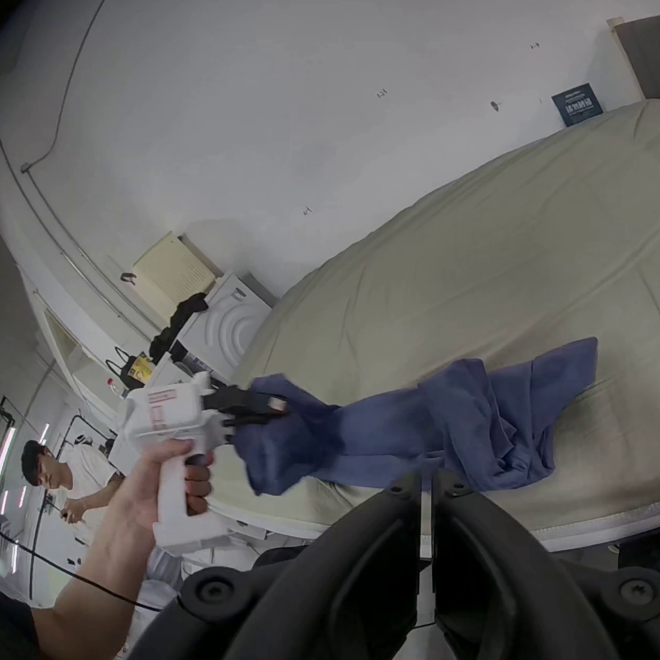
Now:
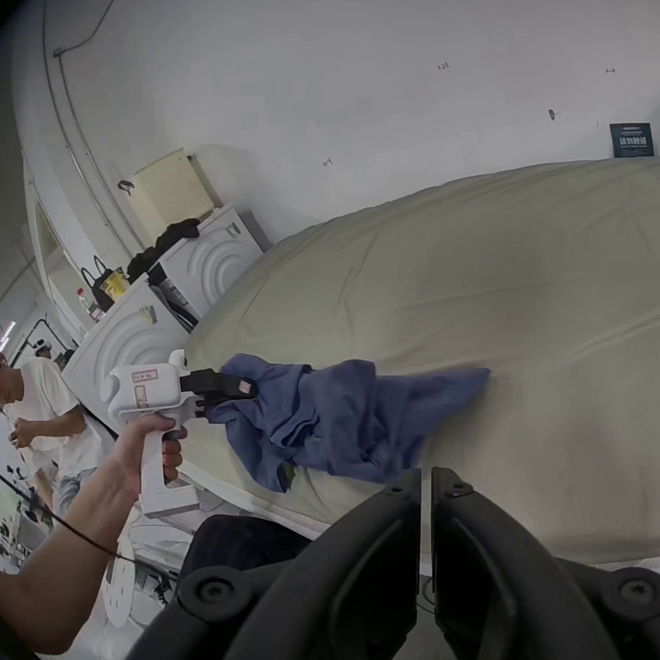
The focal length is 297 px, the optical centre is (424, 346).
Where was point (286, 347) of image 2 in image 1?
[306, 387]
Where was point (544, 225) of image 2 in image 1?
[505, 216]
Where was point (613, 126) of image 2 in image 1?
[555, 98]
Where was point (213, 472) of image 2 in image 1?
[265, 510]
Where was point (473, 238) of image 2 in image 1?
[446, 247]
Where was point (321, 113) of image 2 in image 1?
[287, 168]
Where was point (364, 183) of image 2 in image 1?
[345, 220]
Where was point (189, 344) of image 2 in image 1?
hidden
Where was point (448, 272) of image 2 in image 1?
[428, 285]
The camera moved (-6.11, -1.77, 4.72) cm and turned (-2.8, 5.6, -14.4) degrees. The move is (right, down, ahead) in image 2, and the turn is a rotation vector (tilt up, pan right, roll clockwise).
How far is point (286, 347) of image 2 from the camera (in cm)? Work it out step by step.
In image 1: (306, 387)
Lens distortion: too large to triangulate
Estimated depth ≈ 58.4 cm
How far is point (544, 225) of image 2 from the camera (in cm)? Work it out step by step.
In image 1: (505, 216)
Lens distortion: too large to triangulate
Estimated depth ≈ 55.7 cm
